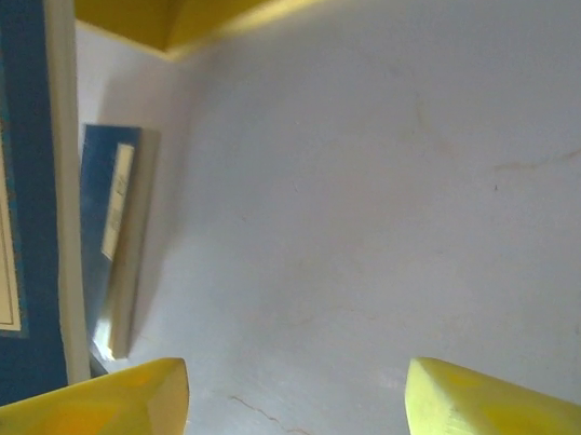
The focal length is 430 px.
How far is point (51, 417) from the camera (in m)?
0.07
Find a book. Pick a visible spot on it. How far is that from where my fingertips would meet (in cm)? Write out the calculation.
Where the fingertips would meet: at (297, 379), depth ≈ 9.4 cm
Book: at (119, 154), depth ≈ 34.3 cm
Ahead = object depth − fingertip depth = 34.3 − 9.4 = 24.9 cm
Right of the fingertips ≈ -14.1 cm
Down from the fingertips ≈ -9.3 cm
Distance = √(ahead² + right² + down²) = √(24.9² + (-14.1)² + (-9.3)²) = 30.1 cm
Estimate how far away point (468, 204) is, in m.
0.16
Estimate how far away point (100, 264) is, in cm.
35.2
